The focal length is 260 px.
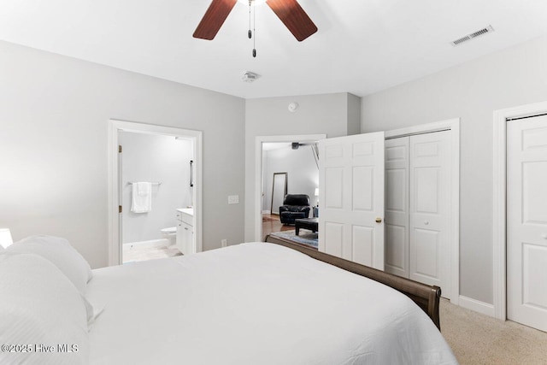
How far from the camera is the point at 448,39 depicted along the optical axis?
2271 mm

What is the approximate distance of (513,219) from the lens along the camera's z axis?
2.41 metres

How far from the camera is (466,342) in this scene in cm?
209

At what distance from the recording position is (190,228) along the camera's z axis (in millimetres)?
3873

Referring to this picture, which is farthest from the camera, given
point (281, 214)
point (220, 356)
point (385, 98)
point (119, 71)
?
point (281, 214)

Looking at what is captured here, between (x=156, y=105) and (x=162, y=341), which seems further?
(x=156, y=105)

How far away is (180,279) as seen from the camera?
4.99 ft

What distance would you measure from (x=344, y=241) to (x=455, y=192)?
135 centimetres

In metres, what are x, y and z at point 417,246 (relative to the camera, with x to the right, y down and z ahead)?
(1.76, 0.78, 3.14)

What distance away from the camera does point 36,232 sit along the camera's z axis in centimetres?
239

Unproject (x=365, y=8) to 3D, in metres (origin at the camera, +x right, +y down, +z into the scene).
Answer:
(0.66, -1.25, 1.85)

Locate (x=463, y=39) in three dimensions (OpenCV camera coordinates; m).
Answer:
(1.68, -1.26, 2.27)

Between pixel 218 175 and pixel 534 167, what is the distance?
3.35 metres

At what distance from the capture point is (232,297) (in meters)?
1.28

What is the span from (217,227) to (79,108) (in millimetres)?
2063

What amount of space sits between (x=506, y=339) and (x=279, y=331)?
2335 millimetres

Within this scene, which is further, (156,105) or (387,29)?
(156,105)

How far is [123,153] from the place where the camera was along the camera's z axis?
15.6 feet

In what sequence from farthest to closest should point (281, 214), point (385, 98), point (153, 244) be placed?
point (281, 214), point (153, 244), point (385, 98)

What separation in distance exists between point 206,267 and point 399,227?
2629 mm

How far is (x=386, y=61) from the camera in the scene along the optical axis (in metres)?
2.68

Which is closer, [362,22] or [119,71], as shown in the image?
[362,22]

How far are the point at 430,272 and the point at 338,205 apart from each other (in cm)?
129
